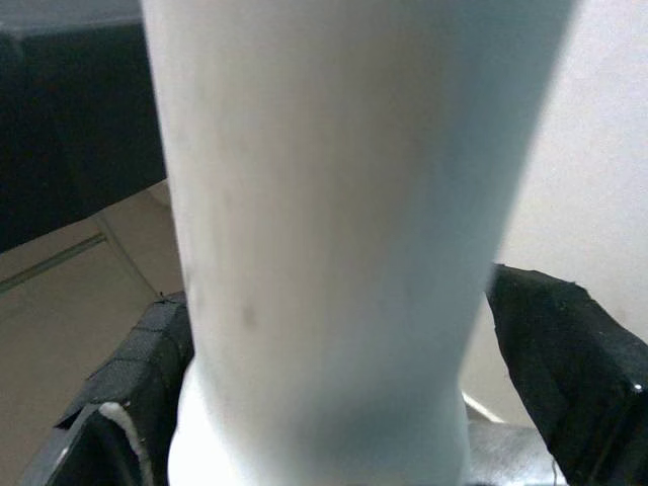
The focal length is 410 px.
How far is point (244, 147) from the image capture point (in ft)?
0.191

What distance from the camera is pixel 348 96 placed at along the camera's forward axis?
0.051m

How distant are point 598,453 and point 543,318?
0.023 metres

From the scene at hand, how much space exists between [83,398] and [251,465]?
0.027 meters

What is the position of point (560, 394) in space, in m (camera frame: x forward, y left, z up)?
(0.072, -0.041, -0.026)

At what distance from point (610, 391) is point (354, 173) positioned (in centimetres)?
5.0

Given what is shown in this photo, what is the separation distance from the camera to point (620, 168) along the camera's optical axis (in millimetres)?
382

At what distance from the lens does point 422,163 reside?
5.2 centimetres

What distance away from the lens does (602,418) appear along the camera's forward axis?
0.201 feet

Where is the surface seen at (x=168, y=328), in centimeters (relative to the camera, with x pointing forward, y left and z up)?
(7.6, 2.9, -1.6)

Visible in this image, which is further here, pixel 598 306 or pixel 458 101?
pixel 598 306

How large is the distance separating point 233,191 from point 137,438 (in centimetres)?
4.2

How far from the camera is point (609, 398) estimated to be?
0.199 ft

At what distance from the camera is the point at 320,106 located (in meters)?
0.052

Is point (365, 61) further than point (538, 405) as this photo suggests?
No

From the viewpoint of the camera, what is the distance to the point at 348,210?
55mm

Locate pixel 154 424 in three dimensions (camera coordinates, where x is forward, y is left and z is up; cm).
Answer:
(6.8, 2.9, -3.0)

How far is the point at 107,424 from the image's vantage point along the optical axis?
0.200 feet

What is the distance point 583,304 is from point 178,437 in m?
0.076

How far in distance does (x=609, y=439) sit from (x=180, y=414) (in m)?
0.069
